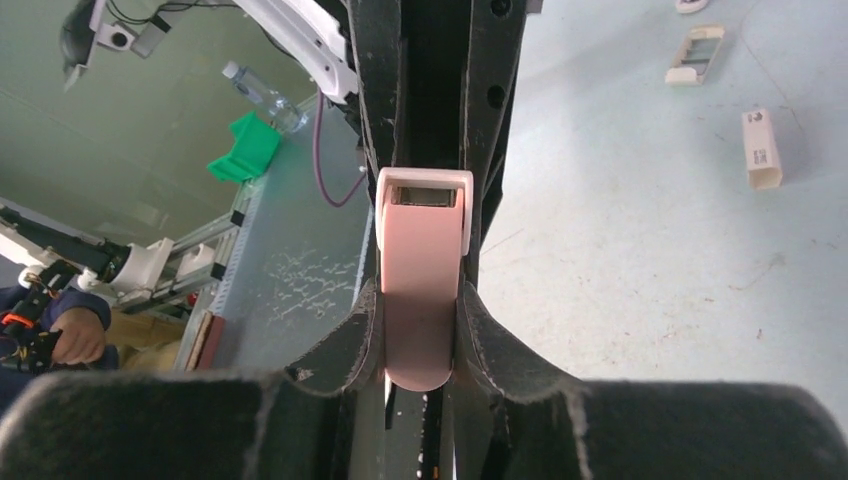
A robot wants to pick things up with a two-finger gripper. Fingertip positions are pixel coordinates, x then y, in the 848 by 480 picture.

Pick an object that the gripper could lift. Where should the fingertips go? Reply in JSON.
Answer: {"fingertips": [[652, 84], [744, 29]]}

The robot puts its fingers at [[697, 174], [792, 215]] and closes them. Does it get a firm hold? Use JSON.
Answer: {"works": false, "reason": "slips"}

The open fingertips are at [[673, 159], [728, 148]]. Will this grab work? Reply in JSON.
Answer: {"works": false, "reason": "misses"}

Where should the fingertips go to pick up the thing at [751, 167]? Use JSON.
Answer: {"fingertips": [[729, 162], [795, 151]]}

